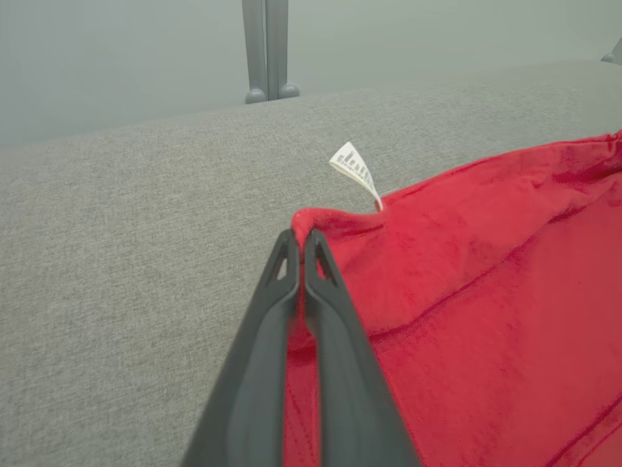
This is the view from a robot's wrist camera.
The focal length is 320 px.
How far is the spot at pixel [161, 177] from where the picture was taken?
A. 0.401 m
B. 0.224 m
B.
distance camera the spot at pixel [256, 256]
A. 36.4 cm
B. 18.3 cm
B.
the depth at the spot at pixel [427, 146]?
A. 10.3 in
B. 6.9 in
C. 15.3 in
A.
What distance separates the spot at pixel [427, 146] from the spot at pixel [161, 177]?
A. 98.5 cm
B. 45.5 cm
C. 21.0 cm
C.
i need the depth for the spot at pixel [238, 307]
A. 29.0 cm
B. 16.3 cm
B.
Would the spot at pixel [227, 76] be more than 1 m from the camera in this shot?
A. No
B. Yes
A.
